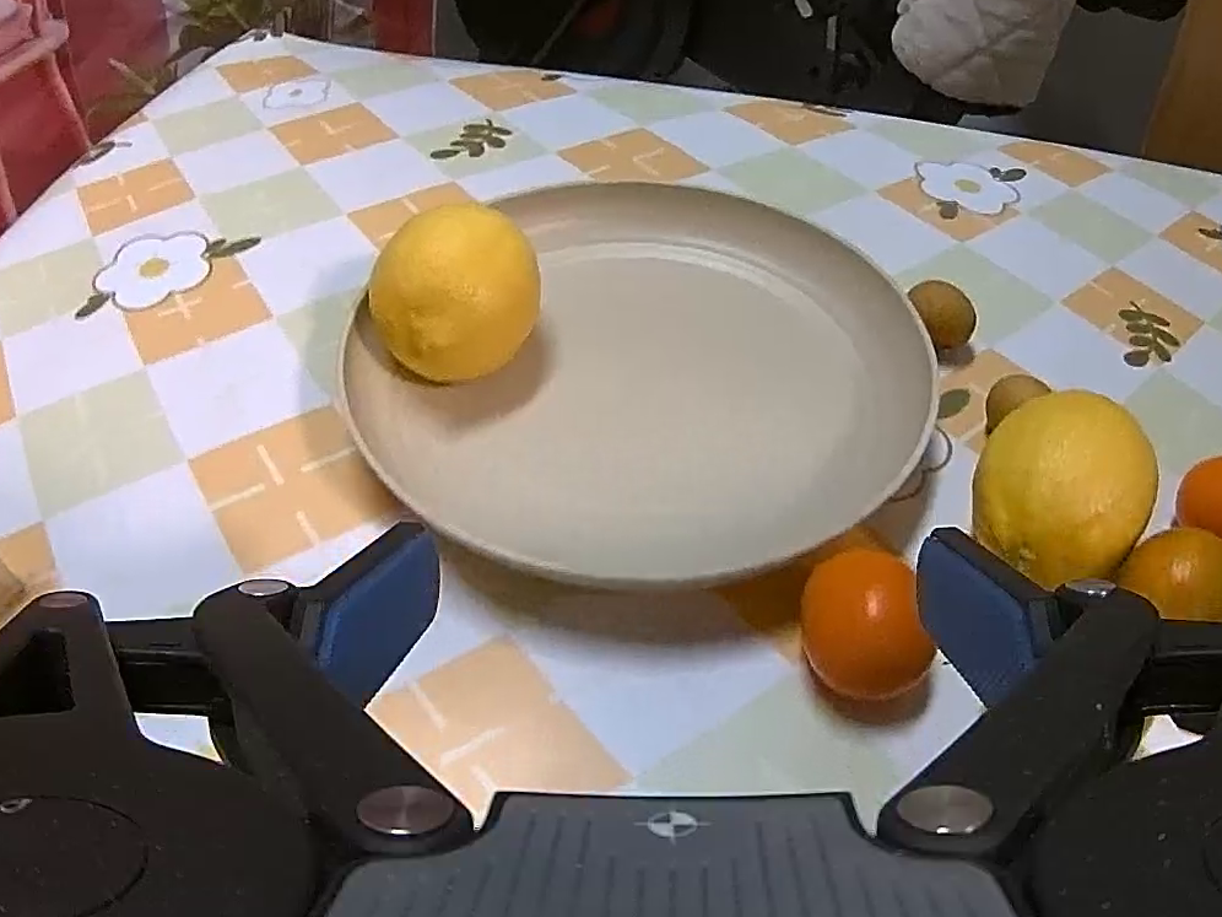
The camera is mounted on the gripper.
the bigger lemon at pixel [453, 287] breadth	2.2 in.
farther item, the small brown fruit at pixel [944, 305] vs the bigger lemon at pixel [453, 287]	The small brown fruit.
camera depth of the round beige plate	12.3 in.
